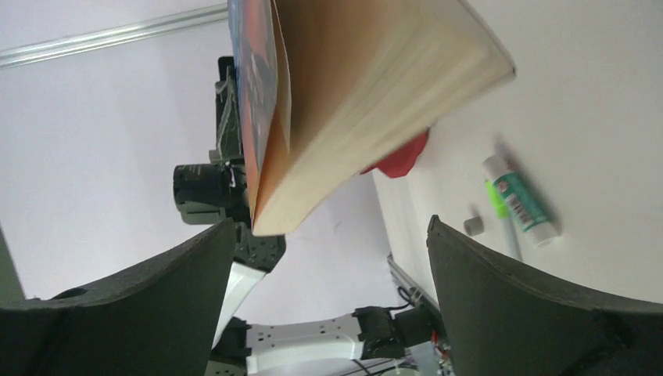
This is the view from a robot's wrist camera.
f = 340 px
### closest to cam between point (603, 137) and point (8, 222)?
point (603, 137)

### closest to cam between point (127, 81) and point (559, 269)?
point (559, 269)

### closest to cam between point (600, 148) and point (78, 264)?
point (600, 148)

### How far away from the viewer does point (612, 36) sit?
16.9 centimetres

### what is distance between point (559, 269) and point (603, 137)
11.2 centimetres

